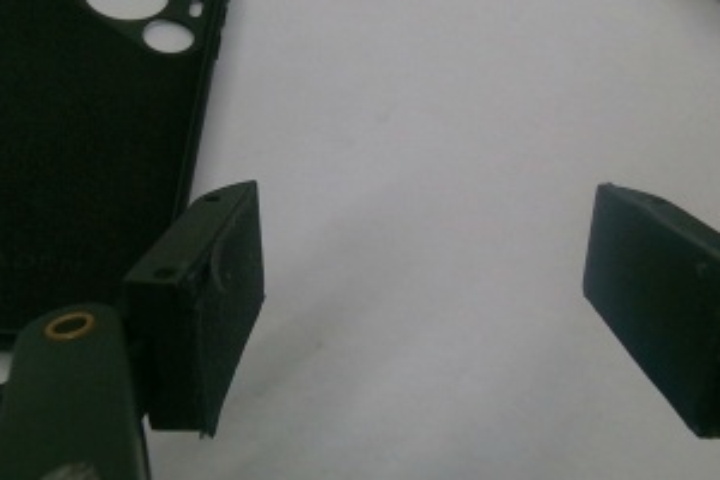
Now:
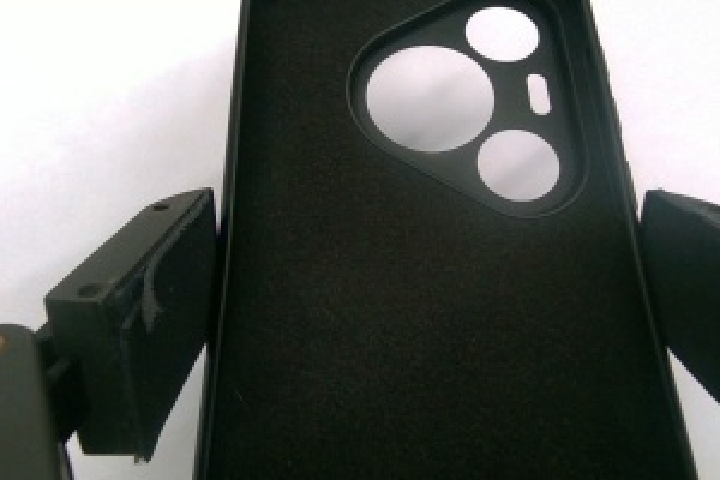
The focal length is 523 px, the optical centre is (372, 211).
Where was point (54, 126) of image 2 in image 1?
out of view
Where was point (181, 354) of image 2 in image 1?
on the gripper
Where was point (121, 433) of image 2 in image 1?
on the gripper
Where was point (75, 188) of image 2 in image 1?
out of view
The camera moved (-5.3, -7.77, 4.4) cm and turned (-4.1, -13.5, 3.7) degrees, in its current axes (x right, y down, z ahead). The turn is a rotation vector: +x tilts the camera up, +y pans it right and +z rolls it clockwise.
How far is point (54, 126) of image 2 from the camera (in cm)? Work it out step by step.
Same point in image 1: out of view, so can't triangulate
Depth by eye ≈ 16.5 cm
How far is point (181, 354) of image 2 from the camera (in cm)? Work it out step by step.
Same point in image 1: it moves with the camera, so can't triangulate
Depth by eye ≈ 7.8 cm
